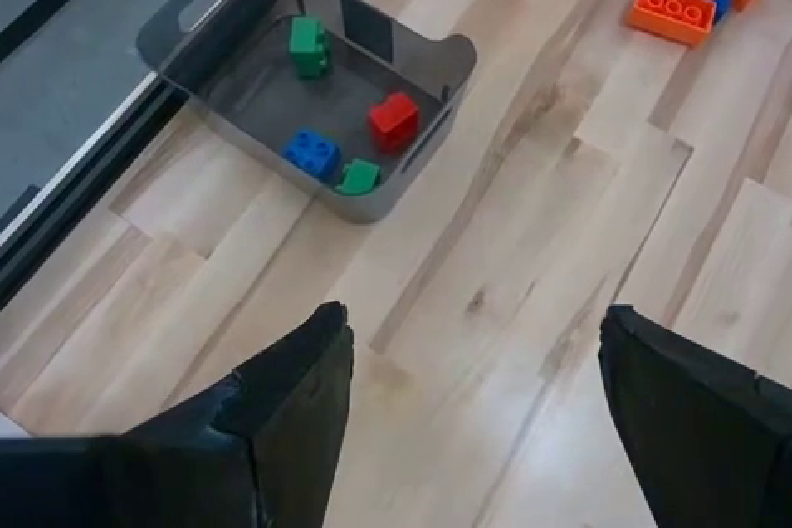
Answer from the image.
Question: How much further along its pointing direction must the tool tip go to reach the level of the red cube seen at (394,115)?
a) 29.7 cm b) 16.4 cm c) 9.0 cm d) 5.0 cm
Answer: a

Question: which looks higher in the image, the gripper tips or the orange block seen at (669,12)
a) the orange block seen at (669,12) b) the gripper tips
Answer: a

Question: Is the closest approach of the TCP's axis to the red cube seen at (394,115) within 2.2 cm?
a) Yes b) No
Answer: b

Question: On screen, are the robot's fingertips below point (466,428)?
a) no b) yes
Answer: a

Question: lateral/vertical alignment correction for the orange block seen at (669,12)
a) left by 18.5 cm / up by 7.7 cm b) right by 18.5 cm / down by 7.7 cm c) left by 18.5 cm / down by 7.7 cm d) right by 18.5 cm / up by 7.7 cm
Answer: d

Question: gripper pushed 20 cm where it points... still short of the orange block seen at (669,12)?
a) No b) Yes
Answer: b

